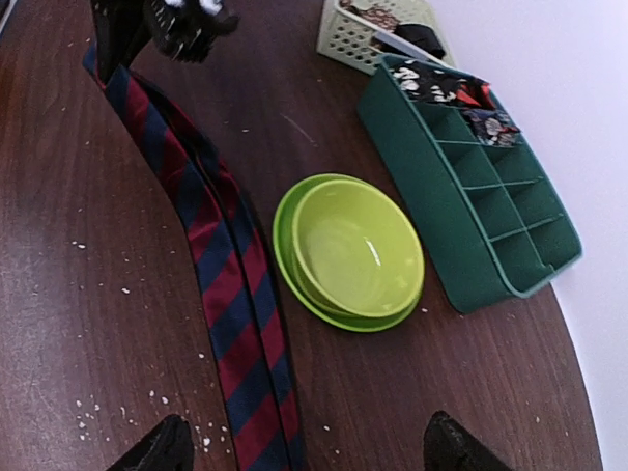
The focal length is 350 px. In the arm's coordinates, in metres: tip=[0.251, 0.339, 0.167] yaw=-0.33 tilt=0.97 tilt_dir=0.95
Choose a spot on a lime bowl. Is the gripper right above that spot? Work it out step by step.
Lime bowl: at (357, 246)
Going straight down, the gripper lands at: (222, 426)
Gap right in the image ≈ 0.105 m
Gap up in the image ≈ 0.151 m
Image right, in the arm's axes = (cos(yaw), sin(yaw)) = (cos(-0.33), sin(-0.33)) = (0.946, -0.324)
Image up, in the arm's axes = (-sin(yaw), cos(yaw)) = (0.324, 0.946)
Move = gap right × image right + gap up × image up = 0.105 × (0.946, -0.324) + 0.151 × (0.324, 0.946) = (0.148, 0.109) m
Goal = tip + move = (0.251, 0.339) + (0.148, 0.109) = (0.399, 0.448) m
Distance to move = √(0.148² + 0.109²) = 0.184 m
Lined up (within 0.02 m)? 0.184 ≥ 0.02, so no
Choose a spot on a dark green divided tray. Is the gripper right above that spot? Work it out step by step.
Dark green divided tray: at (493, 223)
Going straight down, the gripper lands at: (222, 426)
Gap right in the image ≈ 0.293 m
Gap up in the image ≈ 0.208 m
Image right, in the arm's axes = (cos(yaw), sin(yaw)) = (cos(-0.33), sin(-0.33)) = (0.946, -0.324)
Image up, in the arm's axes = (-sin(yaw), cos(yaw)) = (0.324, 0.946)
Move = gap right × image right + gap up × image up = 0.293 × (0.946, -0.324) + 0.208 × (0.324, 0.946) = (0.345, 0.102) m
Goal = tip + move = (0.251, 0.339) + (0.345, 0.102) = (0.596, 0.441) m
Distance to move = √(0.345² + 0.102²) = 0.360 m
Lined up (within 0.02 m)? 0.360 ≥ 0.02, so no
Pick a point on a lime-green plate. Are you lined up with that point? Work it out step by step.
Lime-green plate: at (281, 248)
Going straight down, the gripper lands at: (222, 426)
Gap right in the image ≈ 0.035 m
Gap up in the image ≈ 0.136 m
Image right, in the arm's axes = (cos(yaw), sin(yaw)) = (cos(-0.33), sin(-0.33)) = (0.946, -0.324)
Image up, in the arm's axes = (-sin(yaw), cos(yaw)) = (0.324, 0.946)
Move = gap right × image right + gap up × image up = 0.035 × (0.946, -0.324) + 0.136 × (0.324, 0.946) = (0.077, 0.117) m
Goal = tip + move = (0.251, 0.339) + (0.077, 0.117) = (0.328, 0.456) m
Distance to move = √(0.077² + 0.117²) = 0.140 m
Lined up (within 0.02 m)? 0.140 ≥ 0.02, so no
